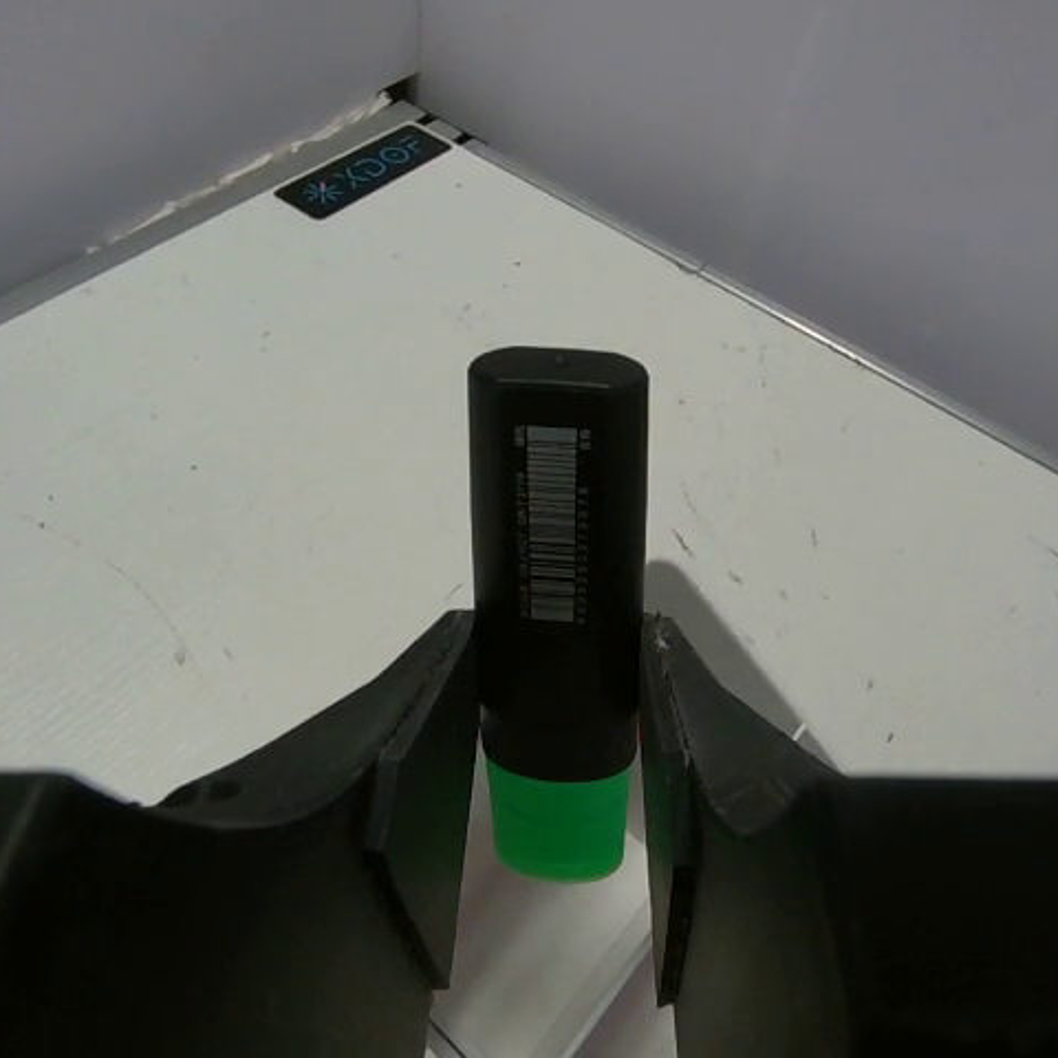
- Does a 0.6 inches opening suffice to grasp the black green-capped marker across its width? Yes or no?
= no
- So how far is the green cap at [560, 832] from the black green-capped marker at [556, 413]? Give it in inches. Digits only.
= 3
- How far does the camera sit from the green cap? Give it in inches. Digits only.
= 6
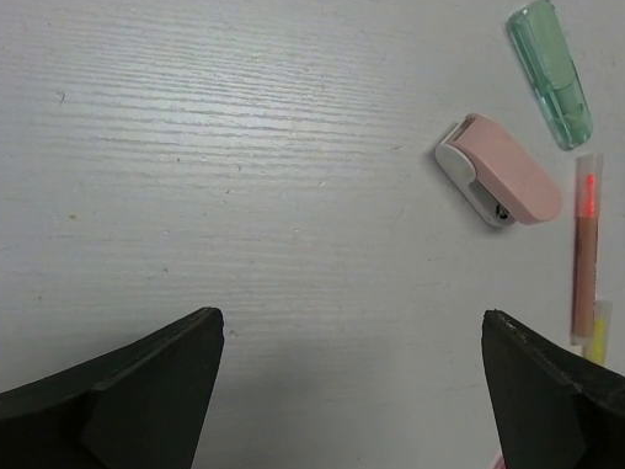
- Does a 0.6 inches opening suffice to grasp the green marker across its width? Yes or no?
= no
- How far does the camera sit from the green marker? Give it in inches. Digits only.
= 10
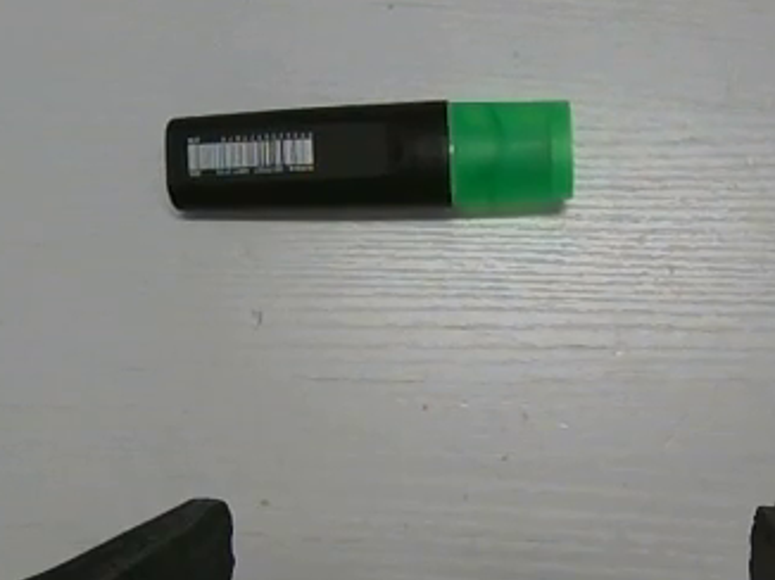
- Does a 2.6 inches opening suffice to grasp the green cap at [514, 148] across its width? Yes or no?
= yes
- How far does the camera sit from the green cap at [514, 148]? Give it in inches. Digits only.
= 9
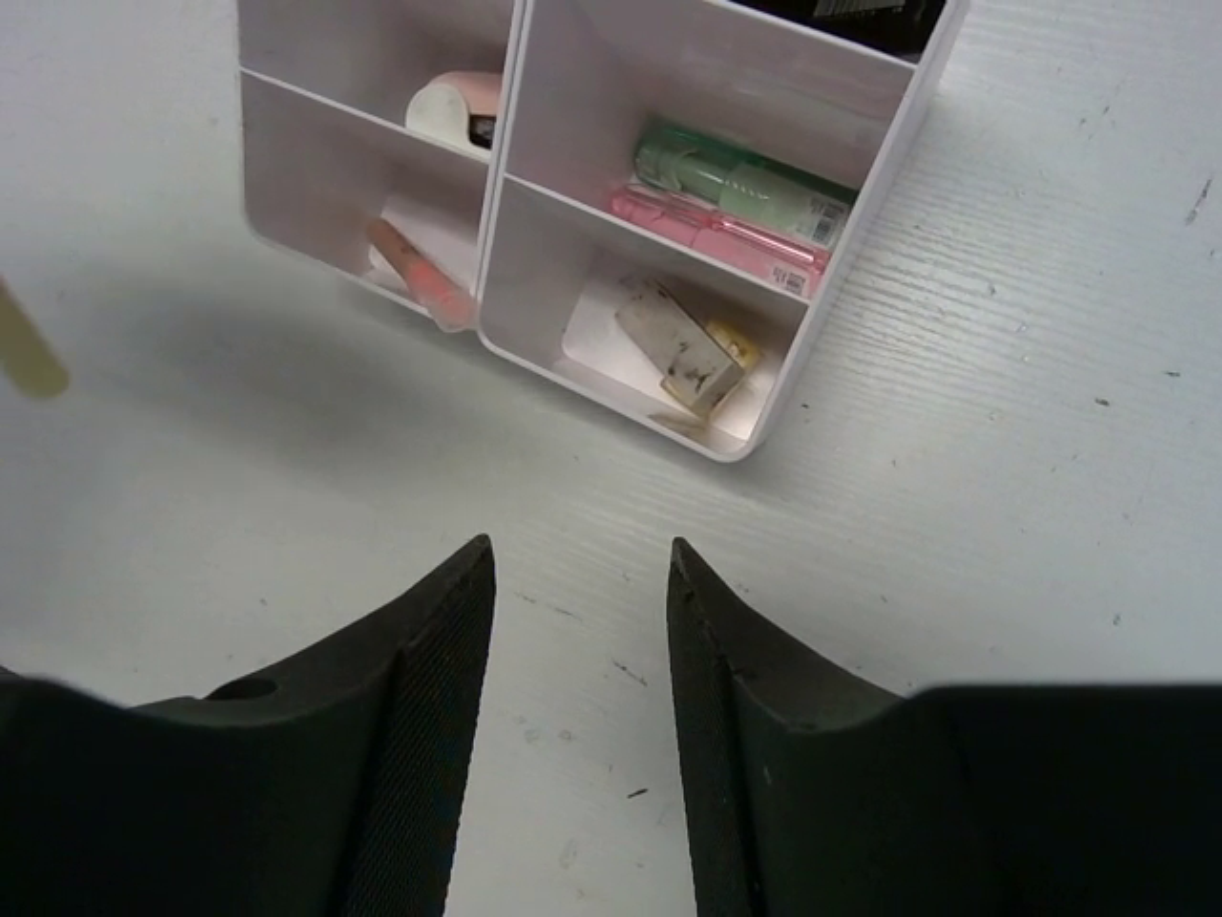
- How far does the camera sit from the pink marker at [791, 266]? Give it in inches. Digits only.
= 10
